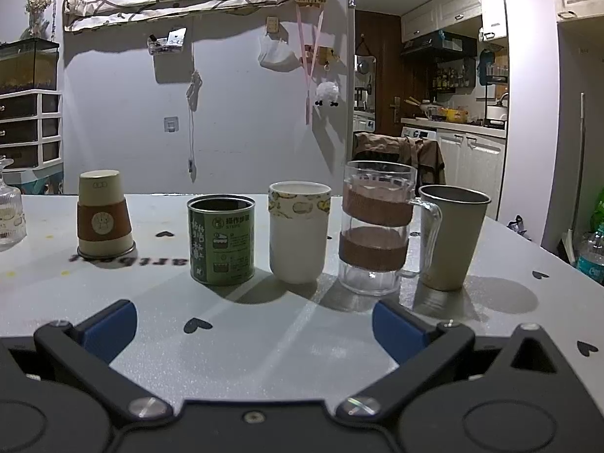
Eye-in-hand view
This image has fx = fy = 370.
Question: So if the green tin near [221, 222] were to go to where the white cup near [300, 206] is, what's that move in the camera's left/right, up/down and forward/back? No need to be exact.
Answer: Right: 3 inches, up: 1 inch, back: 1 inch

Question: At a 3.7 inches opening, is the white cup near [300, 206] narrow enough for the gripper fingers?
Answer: Yes

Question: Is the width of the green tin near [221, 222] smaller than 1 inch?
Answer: No

